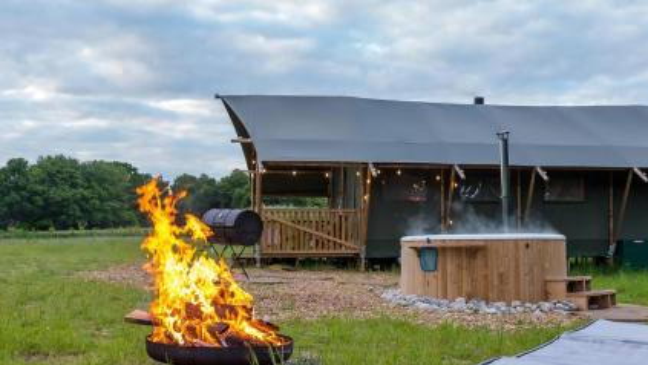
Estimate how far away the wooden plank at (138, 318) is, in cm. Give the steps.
Edges: (124, 316), (152, 318)
Real size ≈ 17.6 cm
Apparent size = √((152 − 124)² + (318 − 316)²) = 28 px
Focal length ≈ 670 px
Distance from the camera = focal length × real size ÷ apparent size = 670 × 17.6 ÷ 28 = 421.1 cm
